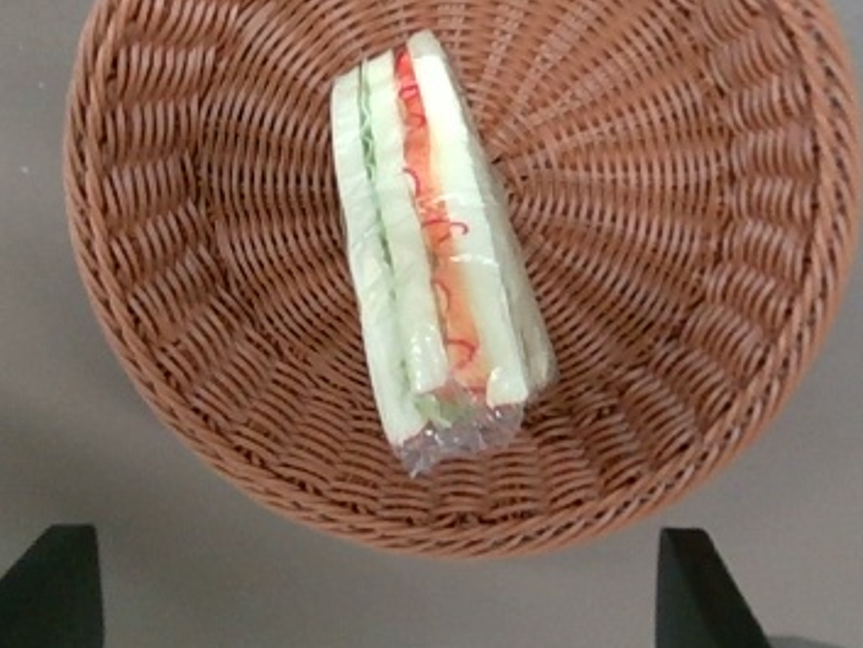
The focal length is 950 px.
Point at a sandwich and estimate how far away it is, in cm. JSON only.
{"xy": [431, 262], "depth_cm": 30.8}
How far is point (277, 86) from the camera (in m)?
0.385
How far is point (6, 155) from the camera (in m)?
0.413
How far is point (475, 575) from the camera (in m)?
0.444
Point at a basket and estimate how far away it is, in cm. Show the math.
Pixel: (160, 128)
Edge pixels: (69, 203), (860, 124)
Size in the image = √((860 - 69)² + (203 - 124)²) = 795 px
Real size ≈ 29.0 cm
Depth = focal length · real size / size in the image = 950 · 29.0 / 795 = 34.7 cm
